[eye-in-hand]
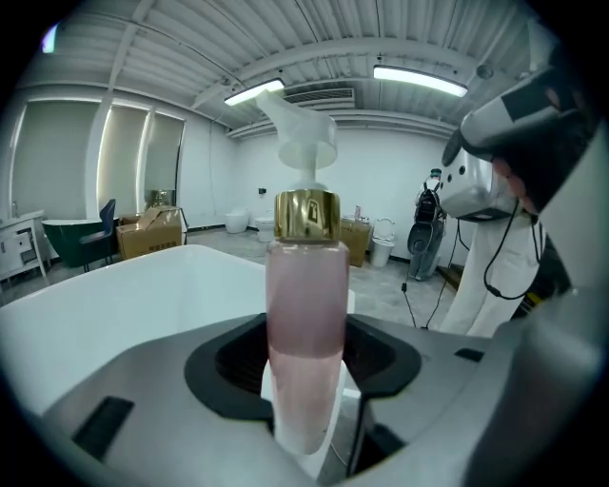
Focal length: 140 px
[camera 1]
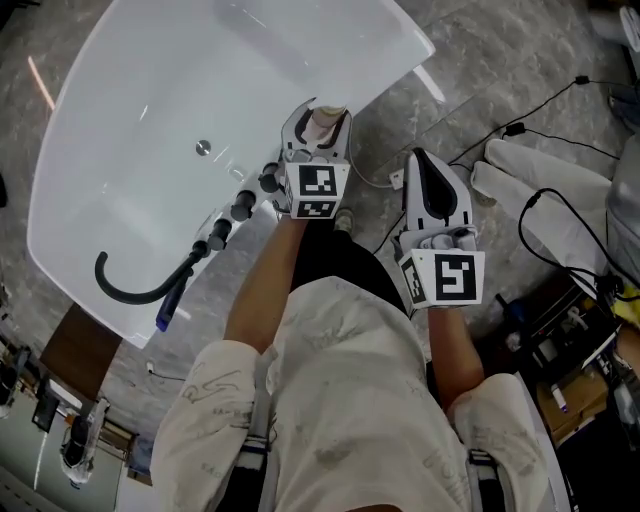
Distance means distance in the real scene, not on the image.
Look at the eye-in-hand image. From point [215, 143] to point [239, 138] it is 0.8 metres.
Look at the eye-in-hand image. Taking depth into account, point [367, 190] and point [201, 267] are 2.9 metres apart.
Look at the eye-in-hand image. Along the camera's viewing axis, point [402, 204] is 2.4 metres out.
